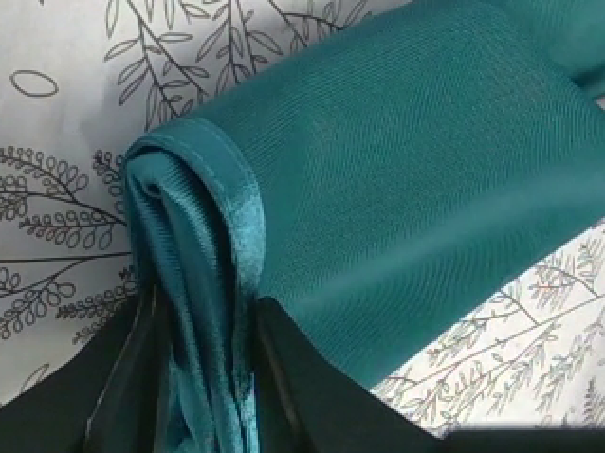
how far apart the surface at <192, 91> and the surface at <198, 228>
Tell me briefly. Around 2.7 centimeters.
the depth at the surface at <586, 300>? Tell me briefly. About 30.6 centimeters.
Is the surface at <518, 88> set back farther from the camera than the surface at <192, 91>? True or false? True.
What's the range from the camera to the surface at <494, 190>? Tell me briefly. The camera is 18.5 centimeters from the surface at <494, 190>.
